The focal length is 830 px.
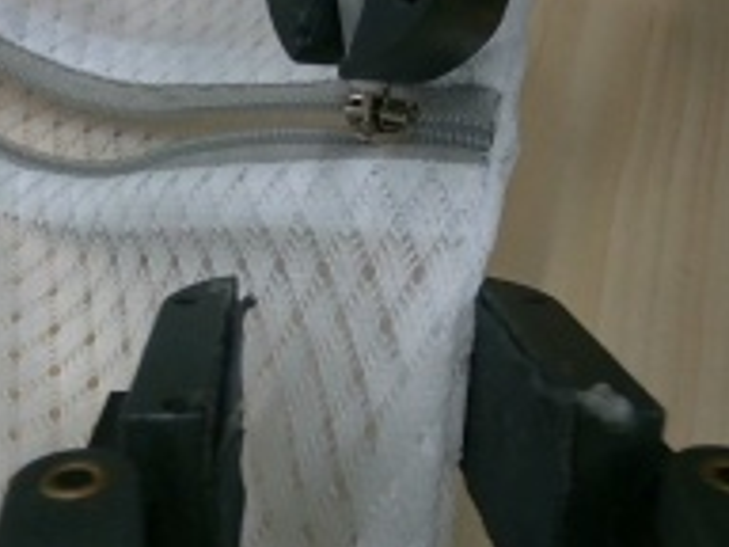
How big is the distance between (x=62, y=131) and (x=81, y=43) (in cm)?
2.1

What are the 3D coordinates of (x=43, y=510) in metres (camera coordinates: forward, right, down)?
(0.060, -0.024, 0.018)

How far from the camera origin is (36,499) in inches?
2.39

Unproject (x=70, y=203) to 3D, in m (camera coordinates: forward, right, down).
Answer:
(0.131, -0.048, -0.011)

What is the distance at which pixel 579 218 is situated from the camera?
0.15 metres

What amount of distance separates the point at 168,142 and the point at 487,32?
0.208ft

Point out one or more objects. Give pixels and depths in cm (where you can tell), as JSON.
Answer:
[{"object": "metal slider", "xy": [381, 112]}, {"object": "grey zipper", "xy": [55, 115], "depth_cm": 14.6}]

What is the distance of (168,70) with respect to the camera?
0.15 m

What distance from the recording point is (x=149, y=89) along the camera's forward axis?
0.15m

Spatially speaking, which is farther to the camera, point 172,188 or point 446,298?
point 172,188

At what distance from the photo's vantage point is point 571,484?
6.9 cm

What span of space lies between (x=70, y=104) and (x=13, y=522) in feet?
0.34

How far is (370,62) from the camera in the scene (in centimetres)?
9.5

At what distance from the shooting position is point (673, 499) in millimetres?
66

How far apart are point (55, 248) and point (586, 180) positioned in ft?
0.32

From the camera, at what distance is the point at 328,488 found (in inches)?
3.76

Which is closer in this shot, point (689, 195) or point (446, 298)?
point (446, 298)

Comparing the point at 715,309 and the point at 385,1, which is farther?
the point at 715,309
